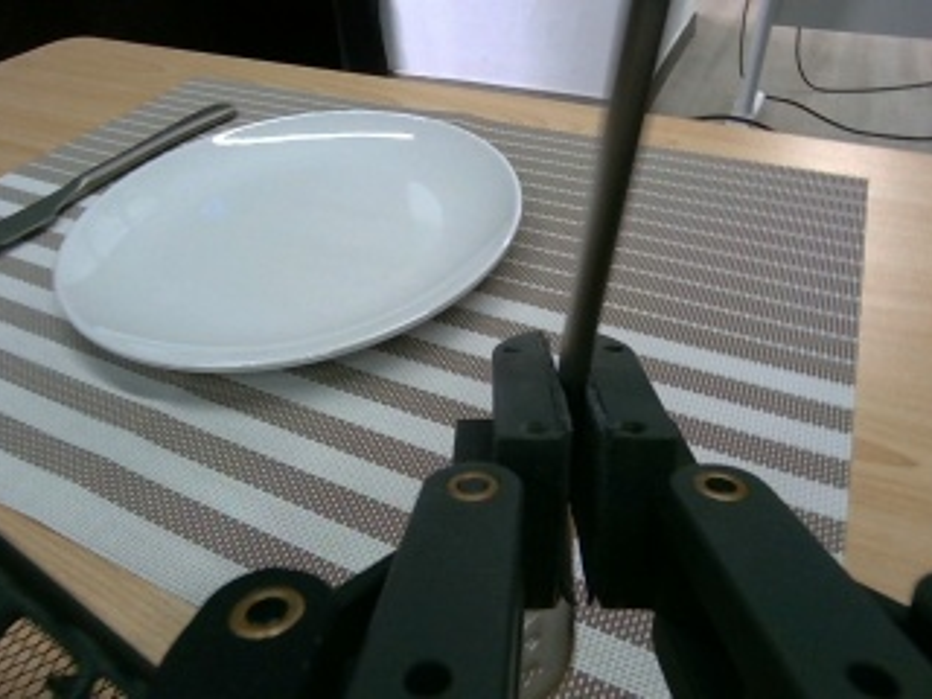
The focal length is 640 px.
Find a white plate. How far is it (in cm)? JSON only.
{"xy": [301, 234], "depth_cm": 29.2}
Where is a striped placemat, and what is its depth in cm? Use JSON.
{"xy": [214, 476], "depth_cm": 20.2}
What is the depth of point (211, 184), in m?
0.322
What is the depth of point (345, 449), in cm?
20.7
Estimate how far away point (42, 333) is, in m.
0.256
